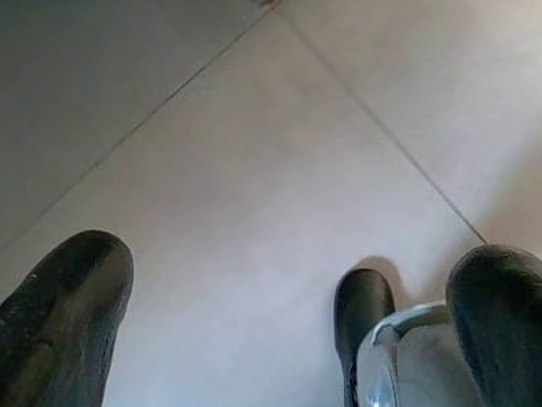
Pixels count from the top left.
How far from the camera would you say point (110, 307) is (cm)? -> I'd estimate 8.8 cm.
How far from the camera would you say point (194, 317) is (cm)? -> I'd estimate 64.8 cm.
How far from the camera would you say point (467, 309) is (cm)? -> I'd estimate 9.5 cm.
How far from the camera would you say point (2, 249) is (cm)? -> I'd estimate 68.6 cm.
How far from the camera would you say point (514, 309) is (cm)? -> I'd estimate 7.8 cm.
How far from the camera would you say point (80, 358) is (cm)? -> I'd estimate 7.3 cm.
